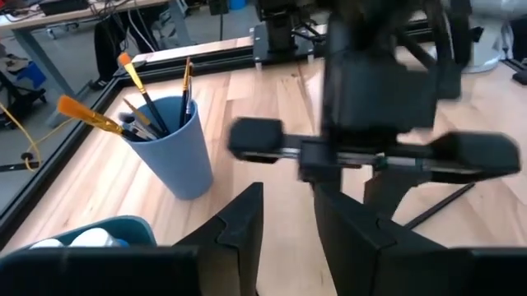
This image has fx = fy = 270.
Suppose a toy car drives from the cup straight to the photo's left side. Does it have to cross the middle of the photo?
=> no
The cup would linger in the frame longest under a pan in which direction, left or right?
=> left
